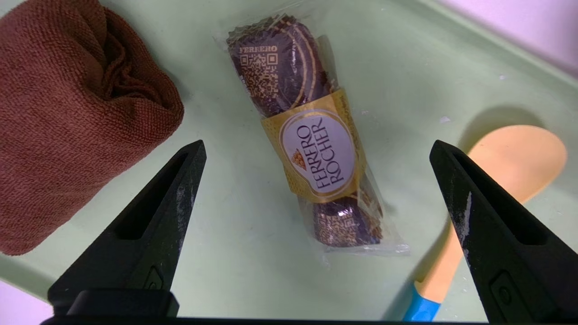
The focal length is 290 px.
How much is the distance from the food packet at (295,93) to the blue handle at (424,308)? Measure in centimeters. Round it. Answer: Close to 14 cm.
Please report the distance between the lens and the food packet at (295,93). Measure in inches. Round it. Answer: 5 in from the camera.
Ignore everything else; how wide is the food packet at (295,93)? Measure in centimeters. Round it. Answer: Approximately 4 cm.
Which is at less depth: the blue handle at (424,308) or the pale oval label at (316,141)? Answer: The pale oval label is closer.
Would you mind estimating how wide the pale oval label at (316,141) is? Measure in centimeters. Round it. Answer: Close to 3 cm.
